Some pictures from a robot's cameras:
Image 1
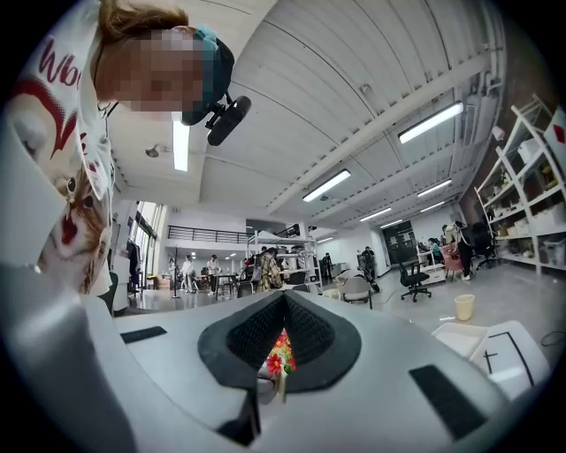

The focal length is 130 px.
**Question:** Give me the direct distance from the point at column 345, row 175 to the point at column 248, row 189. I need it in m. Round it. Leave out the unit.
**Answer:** 2.2

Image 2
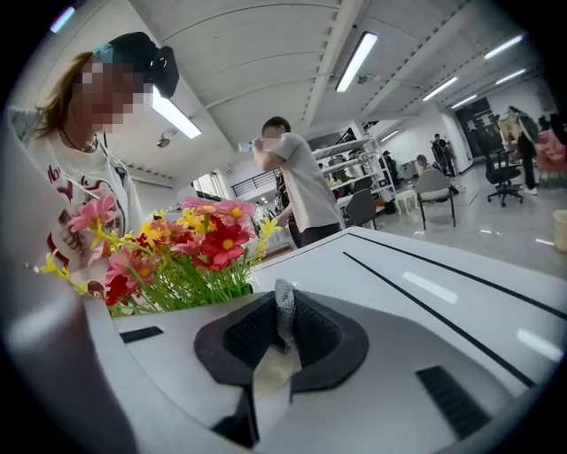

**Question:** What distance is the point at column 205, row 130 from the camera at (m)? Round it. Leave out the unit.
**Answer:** 2.0

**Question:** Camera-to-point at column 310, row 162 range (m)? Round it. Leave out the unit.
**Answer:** 0.7

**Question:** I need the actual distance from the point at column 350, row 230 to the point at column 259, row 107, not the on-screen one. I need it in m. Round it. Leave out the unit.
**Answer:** 2.9

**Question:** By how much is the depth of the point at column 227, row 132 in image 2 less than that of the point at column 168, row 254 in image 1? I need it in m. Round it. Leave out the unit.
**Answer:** 2.7

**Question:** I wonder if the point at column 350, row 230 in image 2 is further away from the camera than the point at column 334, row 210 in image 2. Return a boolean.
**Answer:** false

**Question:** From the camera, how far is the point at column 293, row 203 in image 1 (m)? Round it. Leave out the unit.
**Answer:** 4.0

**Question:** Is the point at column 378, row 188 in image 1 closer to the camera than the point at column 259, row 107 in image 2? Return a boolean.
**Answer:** false

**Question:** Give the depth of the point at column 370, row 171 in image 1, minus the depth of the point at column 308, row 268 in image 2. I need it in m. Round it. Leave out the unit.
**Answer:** 2.4

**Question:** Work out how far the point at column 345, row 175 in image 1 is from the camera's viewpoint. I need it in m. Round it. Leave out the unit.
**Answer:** 2.3

